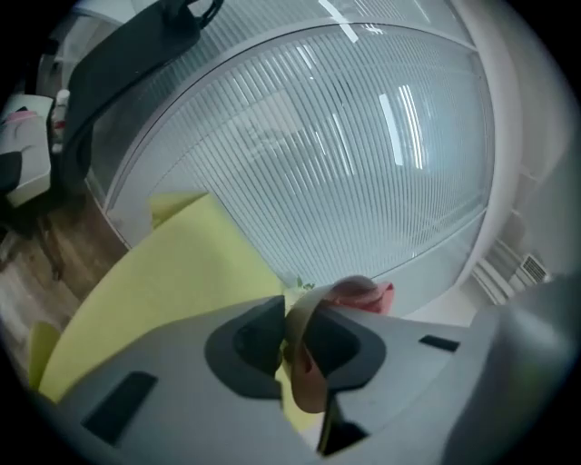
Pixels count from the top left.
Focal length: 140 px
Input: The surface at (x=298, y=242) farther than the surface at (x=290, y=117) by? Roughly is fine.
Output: 9 inches
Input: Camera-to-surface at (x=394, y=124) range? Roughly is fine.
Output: 12 inches
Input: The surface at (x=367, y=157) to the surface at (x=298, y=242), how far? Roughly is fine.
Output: 16 inches
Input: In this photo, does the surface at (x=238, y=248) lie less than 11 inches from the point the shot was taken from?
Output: No
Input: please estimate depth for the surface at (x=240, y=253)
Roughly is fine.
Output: 17 inches
